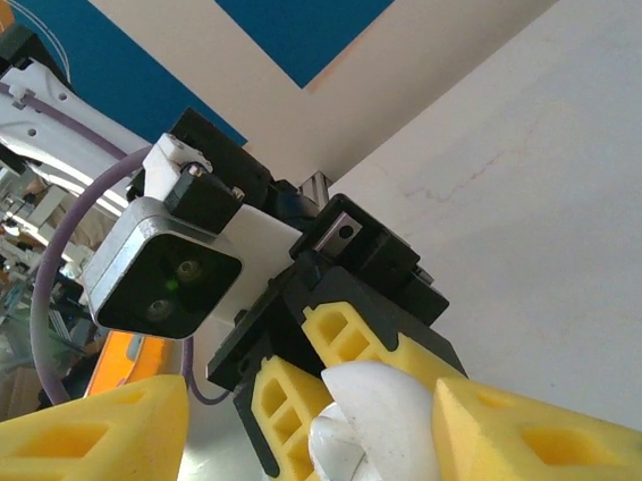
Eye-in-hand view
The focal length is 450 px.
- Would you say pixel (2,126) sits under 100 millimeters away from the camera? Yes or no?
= No
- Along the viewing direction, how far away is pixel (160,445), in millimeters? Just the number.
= 78
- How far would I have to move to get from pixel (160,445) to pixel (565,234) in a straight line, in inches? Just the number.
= 14.9
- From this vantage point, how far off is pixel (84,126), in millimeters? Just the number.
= 310
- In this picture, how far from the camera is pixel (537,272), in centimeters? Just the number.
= 37.2
